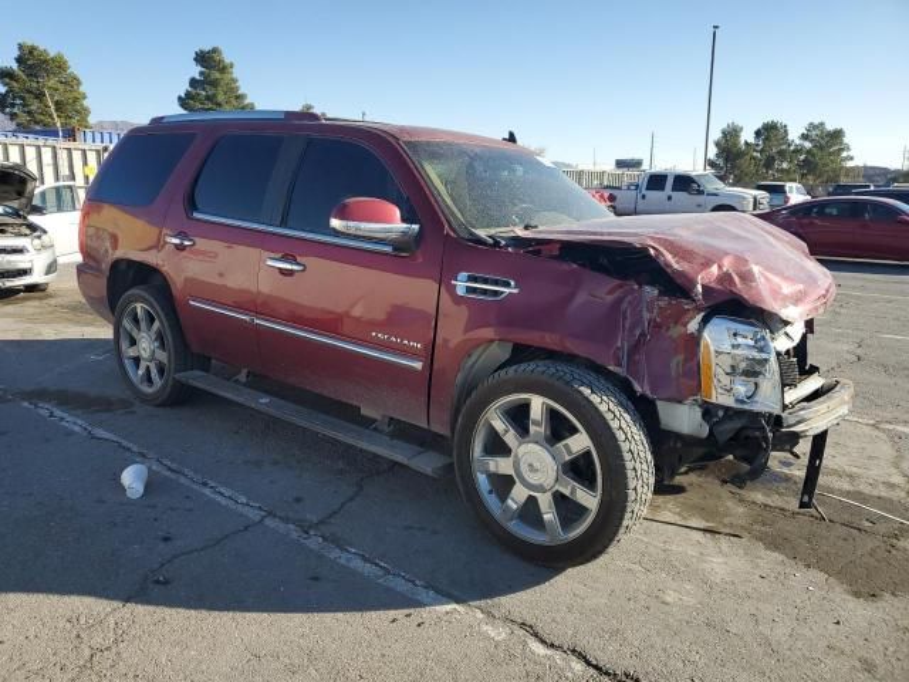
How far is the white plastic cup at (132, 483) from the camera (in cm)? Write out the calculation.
Endpoints: (134, 463), (134, 499)
Actual size ≈ 18.8 cm
Size in the image = 499 - 463 = 36 px
Focal length ≈ 730 px
Distance from the camera = focal length · actual size / size in the image = 730 · 18.8 / 36 = 381.2 cm
